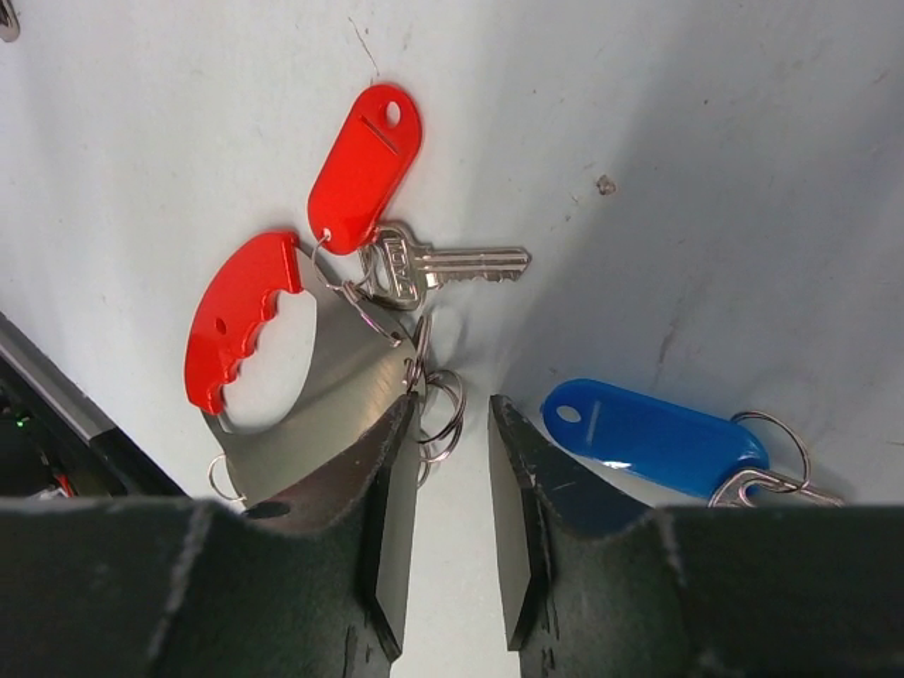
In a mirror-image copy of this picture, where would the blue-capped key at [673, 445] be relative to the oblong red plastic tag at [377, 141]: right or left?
left
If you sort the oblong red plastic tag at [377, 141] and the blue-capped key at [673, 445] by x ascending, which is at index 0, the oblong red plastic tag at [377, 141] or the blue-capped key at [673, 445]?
the oblong red plastic tag
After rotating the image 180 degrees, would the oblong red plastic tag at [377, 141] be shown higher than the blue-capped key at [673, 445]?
no
